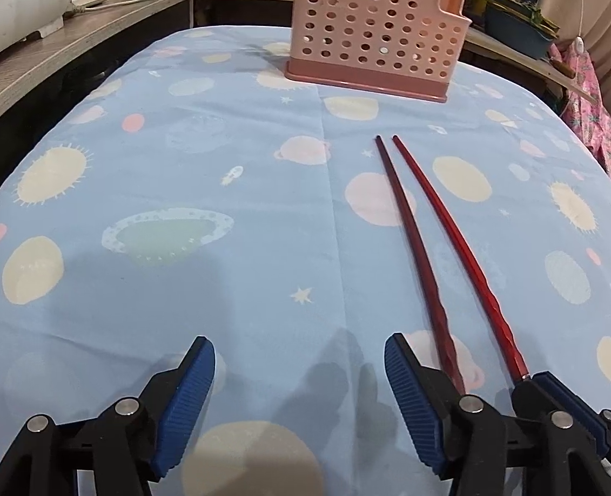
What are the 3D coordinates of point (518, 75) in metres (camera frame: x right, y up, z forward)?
(0.621, 0.500, 0.721)

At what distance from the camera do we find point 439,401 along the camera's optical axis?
7.8 centimetres

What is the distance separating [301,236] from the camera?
180 mm

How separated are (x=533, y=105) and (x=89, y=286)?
2.030 feet

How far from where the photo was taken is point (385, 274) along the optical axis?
17.0cm

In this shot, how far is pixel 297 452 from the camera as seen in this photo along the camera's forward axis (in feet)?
0.366

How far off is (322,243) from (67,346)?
5.59 inches

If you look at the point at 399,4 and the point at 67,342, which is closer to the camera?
the point at 67,342

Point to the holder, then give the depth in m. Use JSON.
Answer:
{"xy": [373, 37], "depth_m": 0.275}

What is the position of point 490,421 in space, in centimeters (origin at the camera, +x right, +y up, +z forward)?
(4.7, -4.4, 6.6)

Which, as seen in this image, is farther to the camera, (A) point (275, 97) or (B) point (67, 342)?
(A) point (275, 97)

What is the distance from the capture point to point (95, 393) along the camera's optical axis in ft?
0.367

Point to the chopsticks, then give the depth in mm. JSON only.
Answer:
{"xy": [410, 237], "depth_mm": 186}

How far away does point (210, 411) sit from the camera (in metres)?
0.118

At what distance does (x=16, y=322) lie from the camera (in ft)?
0.399

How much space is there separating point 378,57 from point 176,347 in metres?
0.313

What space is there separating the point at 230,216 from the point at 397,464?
151 mm

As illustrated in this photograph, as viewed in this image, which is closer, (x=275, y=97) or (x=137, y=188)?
(x=137, y=188)

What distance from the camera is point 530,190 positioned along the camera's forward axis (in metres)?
0.244
